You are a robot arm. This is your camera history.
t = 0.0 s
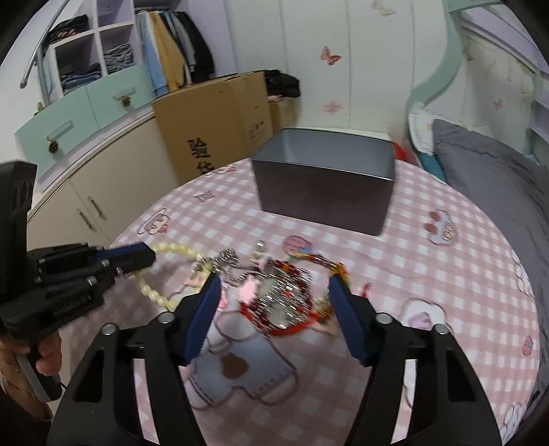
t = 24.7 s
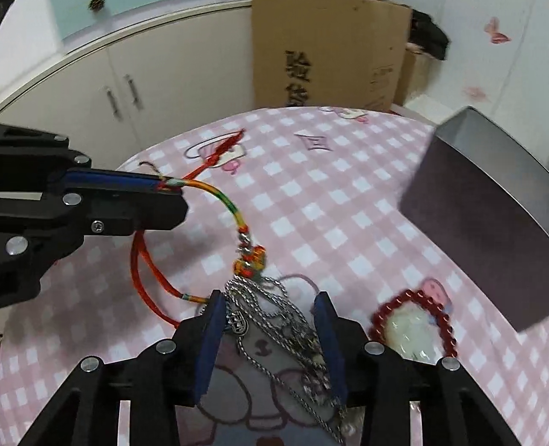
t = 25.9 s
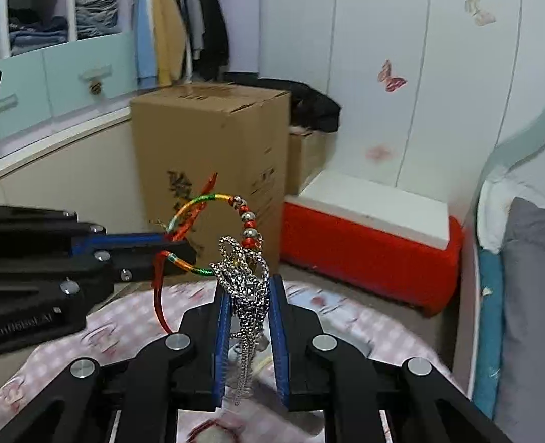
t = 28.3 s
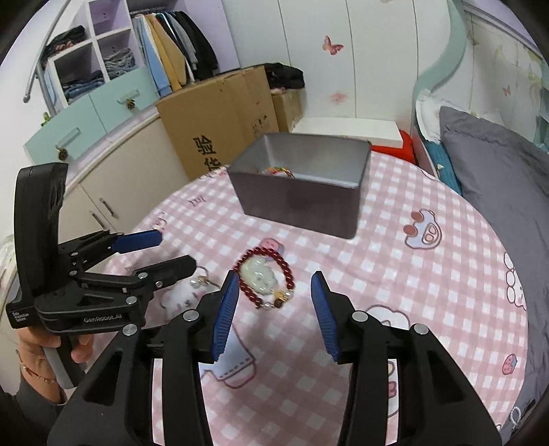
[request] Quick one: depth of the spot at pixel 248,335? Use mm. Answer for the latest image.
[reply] 163 millimeters
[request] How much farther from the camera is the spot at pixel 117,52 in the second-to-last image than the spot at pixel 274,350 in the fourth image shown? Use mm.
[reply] 732 millimeters
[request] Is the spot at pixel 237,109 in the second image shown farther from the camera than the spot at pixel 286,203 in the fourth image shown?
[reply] Yes
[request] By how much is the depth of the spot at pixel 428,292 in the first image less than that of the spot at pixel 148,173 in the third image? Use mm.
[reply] 877 millimeters
